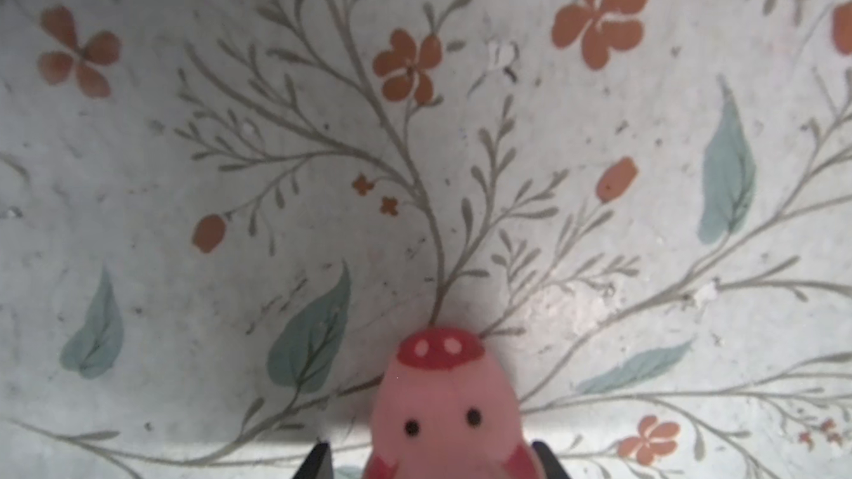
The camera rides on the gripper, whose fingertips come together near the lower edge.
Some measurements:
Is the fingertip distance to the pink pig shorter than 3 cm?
yes

